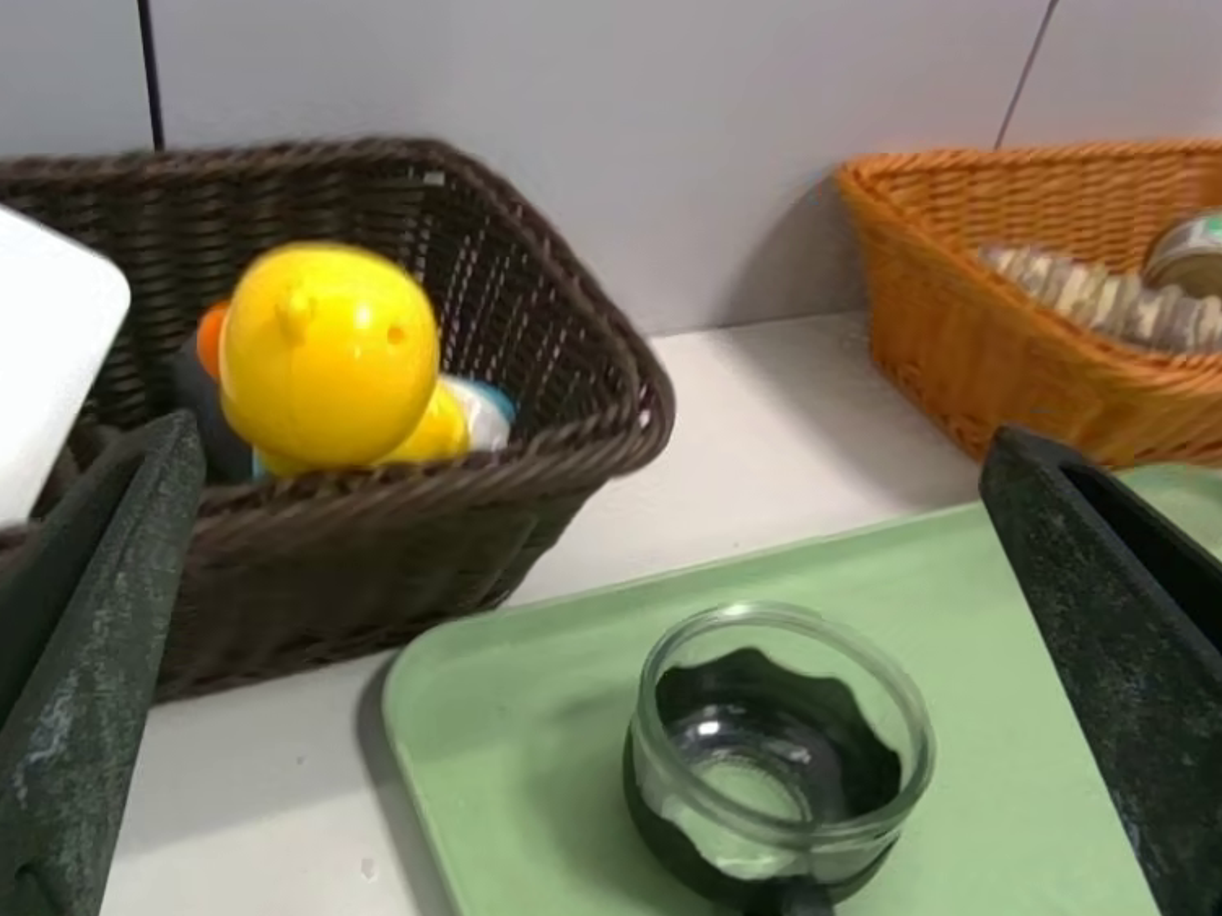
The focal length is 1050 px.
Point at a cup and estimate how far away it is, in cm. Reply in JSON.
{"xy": [780, 741], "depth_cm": 31.3}
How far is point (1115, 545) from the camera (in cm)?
9.5
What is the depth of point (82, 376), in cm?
33.4
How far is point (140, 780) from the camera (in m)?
0.301
